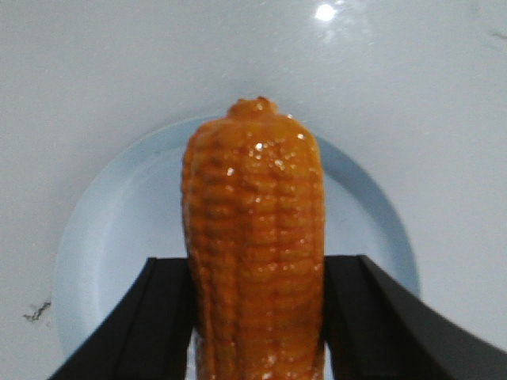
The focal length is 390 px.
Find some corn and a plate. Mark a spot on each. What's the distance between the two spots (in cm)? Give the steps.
Corn: at (252, 188), depth ≈ 9.2 cm
Plate: at (125, 219), depth ≈ 21.8 cm
Gap in the image plane ≈ 7.3 cm
Depth gap = 21.8 - 9.2 = 12.6 cm
Straight-line distance = √(gap in the image plane² + depth gap²) = √(7.3² + 12.6²) = 14.6 cm
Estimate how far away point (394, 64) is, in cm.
22.5
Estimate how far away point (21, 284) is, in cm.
21.7
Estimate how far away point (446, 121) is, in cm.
22.4
